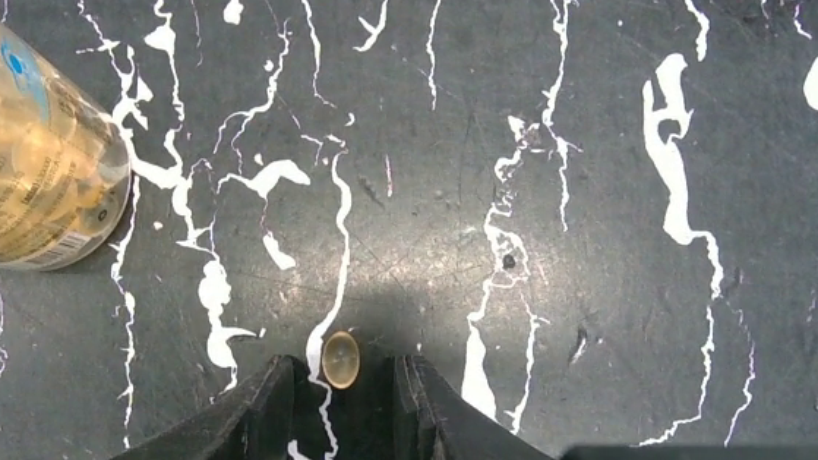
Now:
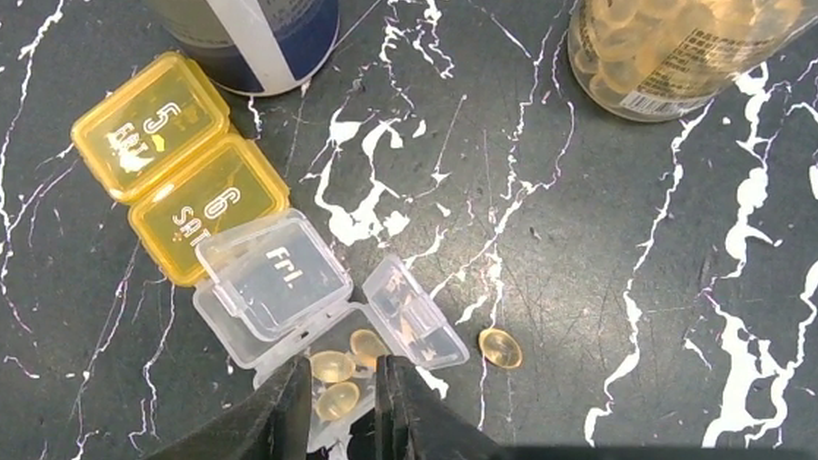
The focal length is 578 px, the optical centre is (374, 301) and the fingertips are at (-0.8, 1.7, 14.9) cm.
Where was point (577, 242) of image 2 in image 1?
[53, 421]
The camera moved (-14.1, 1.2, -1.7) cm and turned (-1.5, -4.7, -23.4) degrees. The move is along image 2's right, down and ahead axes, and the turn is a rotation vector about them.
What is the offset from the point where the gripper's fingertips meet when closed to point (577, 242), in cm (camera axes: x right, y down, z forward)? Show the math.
Match in image 1: (53, 421)
Lens distortion: small
With the camera's turn undone = (53, 421) rotated by (1.5, 4.7, 23.4) degrees = (95, 279)
Disparity in x = 95 − 577 = -482 px
Pixels from centre = 95 − 374 = -279 px
Depth = (focal length × move right − pixels from centre × move ahead) ÷ disparity = (578 × (-14.1) − (-279) × (-1.7)) ÷ (-482) = (-8149.8 − 474.3) ÷ (-482) = -8624.1 ÷ (-482) = 17.9 cm
Right of the camera = (x − centre x) × depth ÷ focal length = (577 − 374) × 17.9 ÷ 578 = 6.3 cm
Down from the camera = (y − centre y) × depth ÷ focal length = (242 − 301) × 17.9 ÷ 578 = -1.8 cm
From the fingertips = (right, down, depth) − fingertips = (6.3, -1.8, 17.9) − (-0.8, 1.7, 14.9) = (7.1, -3.5, 3.0) cm
Would the fingertips close on that exact spot? no
